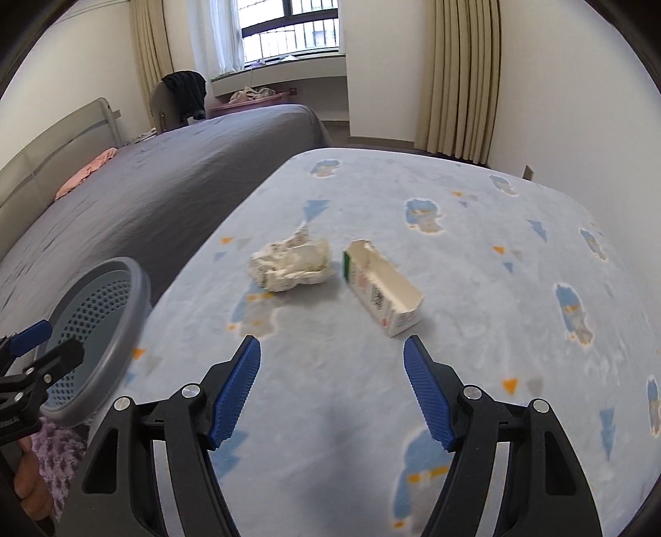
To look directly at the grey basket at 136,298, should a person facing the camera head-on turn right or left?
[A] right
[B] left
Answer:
[A]
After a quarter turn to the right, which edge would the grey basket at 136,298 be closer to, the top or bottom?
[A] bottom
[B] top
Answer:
[B]
